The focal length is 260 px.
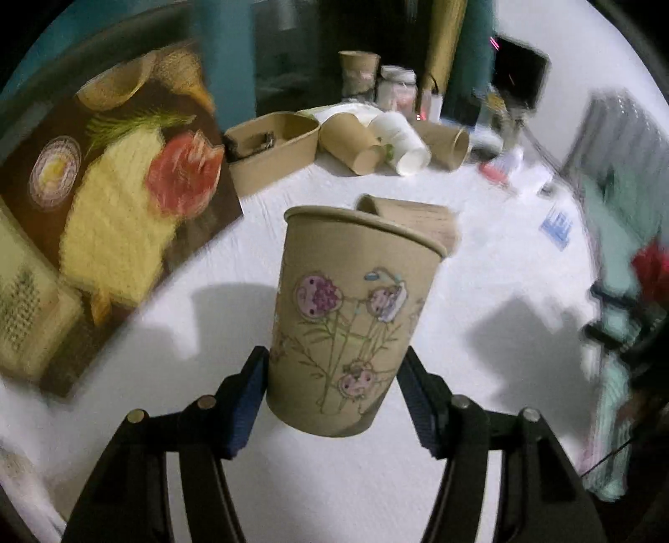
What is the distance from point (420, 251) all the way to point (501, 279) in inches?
9.20

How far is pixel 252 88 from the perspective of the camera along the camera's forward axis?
0.295 meters

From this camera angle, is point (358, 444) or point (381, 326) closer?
point (381, 326)

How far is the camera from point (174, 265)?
243 mm

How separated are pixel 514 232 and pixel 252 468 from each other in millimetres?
407

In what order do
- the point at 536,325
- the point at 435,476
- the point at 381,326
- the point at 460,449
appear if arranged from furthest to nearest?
the point at 536,325 > the point at 435,476 > the point at 381,326 > the point at 460,449

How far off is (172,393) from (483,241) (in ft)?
1.233

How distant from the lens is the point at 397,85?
38.7 cm

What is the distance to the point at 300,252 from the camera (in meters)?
0.086

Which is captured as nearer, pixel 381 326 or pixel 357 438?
pixel 381 326

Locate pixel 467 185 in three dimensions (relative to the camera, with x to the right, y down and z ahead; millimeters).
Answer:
(211, -155, 338)

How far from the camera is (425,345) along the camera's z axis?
8.28 inches

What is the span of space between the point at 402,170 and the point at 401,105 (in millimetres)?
221

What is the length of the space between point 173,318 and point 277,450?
15.8 centimetres

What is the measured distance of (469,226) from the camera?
0.290 m

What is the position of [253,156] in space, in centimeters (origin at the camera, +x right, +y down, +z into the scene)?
(-9.8, -16.3, 28.6)

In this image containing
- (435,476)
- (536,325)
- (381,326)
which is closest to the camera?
(381,326)

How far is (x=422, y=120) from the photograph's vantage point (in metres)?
0.345

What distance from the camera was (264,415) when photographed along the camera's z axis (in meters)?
0.178

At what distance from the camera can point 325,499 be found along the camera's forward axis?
0.464 ft

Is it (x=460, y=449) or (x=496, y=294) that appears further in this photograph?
(x=496, y=294)

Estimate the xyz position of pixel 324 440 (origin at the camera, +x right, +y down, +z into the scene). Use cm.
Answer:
(-0.5, 11.7, 16.8)

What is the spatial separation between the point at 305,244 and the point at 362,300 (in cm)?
2.7
